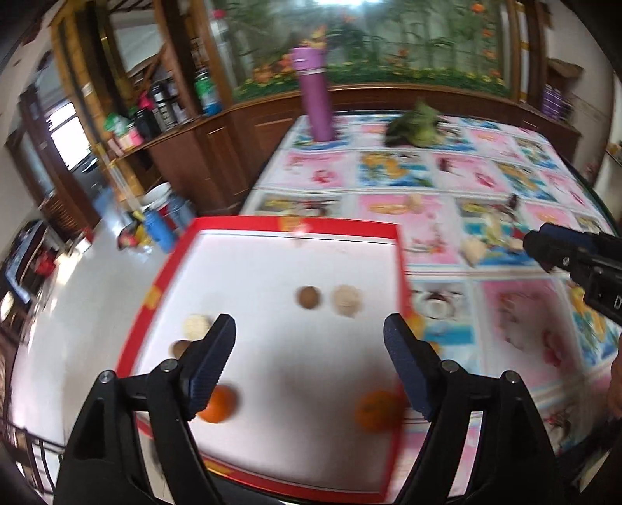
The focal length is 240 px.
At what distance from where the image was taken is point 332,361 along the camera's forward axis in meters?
0.186

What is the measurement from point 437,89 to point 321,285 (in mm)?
1313

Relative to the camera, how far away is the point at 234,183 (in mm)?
1490

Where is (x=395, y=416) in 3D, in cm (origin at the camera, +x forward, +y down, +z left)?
(13.2, 11.2, -6.1)

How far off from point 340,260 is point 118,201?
7.548 feet

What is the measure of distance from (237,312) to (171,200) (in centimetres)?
145.3

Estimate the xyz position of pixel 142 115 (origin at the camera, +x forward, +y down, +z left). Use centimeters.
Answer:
(104.5, -89.1, 104.8)

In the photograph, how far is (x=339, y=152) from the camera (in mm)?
441

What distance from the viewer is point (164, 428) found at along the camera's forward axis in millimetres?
44

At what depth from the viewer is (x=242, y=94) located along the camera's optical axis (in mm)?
1145

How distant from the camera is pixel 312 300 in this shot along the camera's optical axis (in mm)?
223

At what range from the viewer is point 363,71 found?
989mm

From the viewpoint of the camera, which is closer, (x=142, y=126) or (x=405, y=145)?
(x=405, y=145)

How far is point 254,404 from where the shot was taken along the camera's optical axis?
0.547ft

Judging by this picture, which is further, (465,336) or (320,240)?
(320,240)

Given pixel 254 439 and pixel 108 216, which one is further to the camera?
pixel 108 216

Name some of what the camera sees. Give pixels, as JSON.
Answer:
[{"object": "flower mural", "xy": [389, 50]}]

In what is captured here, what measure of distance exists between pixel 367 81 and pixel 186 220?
4.623 feet
